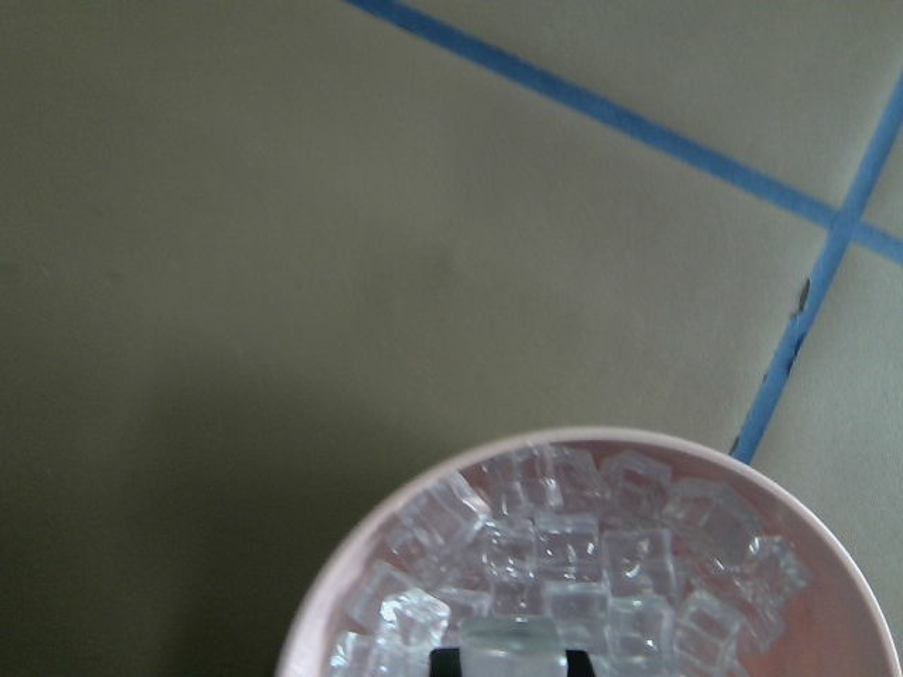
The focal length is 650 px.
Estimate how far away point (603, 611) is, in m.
0.237
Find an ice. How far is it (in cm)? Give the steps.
Position in the image: (500, 648)
Opposite edges: (462, 647), (562, 647)
Span in the image = 562 - 462 = 100 px
Physical span: about 2.2 cm
Distance from the camera = focal length * physical span / span in the image = 650 * 2.2 / 100 = 14.3 cm
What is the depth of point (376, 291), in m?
0.295
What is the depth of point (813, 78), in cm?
29.5
